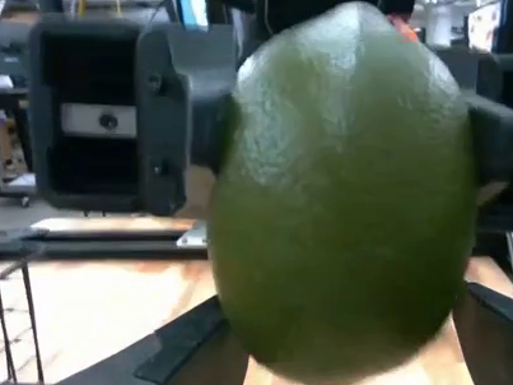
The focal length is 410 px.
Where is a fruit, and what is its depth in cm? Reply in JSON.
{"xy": [341, 226], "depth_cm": 6.9}
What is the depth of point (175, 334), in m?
0.07
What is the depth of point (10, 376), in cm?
36.2
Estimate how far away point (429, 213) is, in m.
0.07
